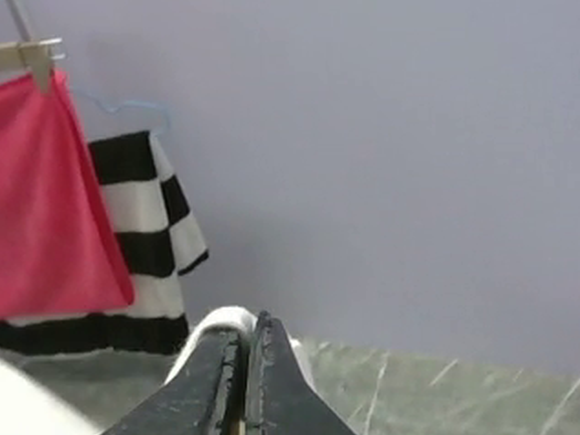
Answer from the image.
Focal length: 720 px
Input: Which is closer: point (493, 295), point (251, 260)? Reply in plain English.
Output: Going with point (493, 295).
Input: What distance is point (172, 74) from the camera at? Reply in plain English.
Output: It's 91.7cm away.
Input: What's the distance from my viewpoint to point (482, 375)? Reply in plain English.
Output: Roughly 87.7cm.
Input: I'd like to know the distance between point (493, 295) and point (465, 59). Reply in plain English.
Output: It's about 28.4cm.
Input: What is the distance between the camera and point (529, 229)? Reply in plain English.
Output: Its depth is about 79.8cm.
